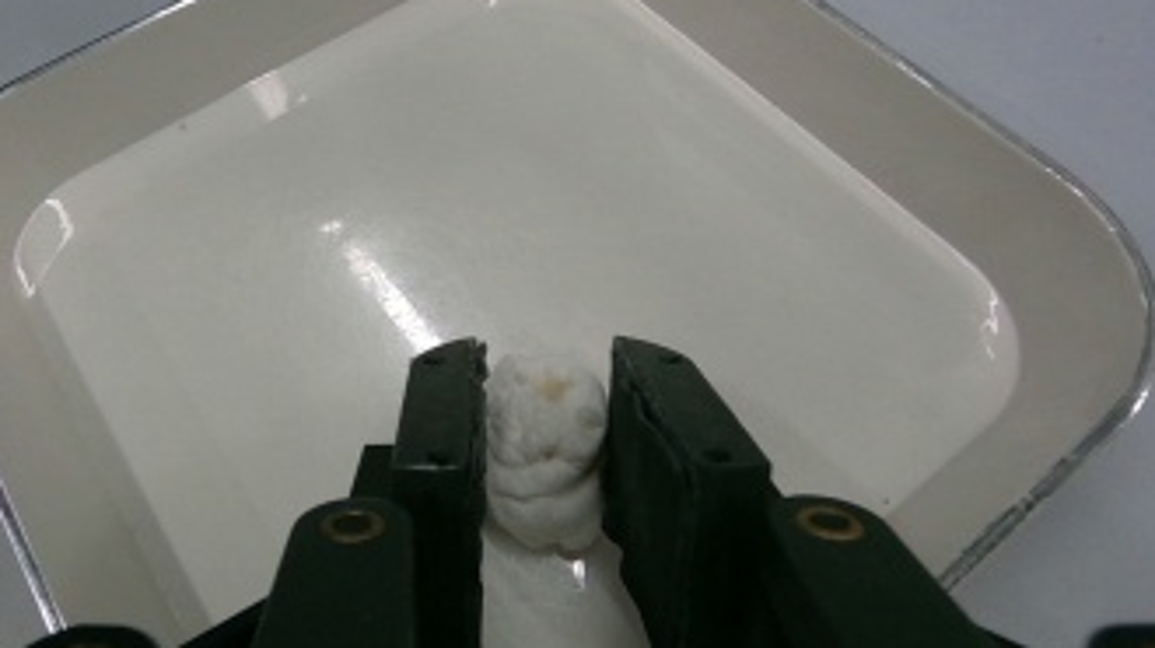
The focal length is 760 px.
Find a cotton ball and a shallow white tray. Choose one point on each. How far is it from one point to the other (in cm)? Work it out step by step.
Cotton ball: at (547, 397), depth ≈ 9.2 cm
Shallow white tray: at (540, 141), depth ≈ 14.3 cm
Gap in the image plane ≈ 4.5 cm
Depth gap = 14.3 − 9.2 = 5.1 cm
Total distance = √(gap in the image plane² + depth gap²) = √(4.5² + 5.1²) = 6.8 cm
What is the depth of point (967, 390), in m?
0.115
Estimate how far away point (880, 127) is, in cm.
12.9
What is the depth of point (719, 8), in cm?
14.4
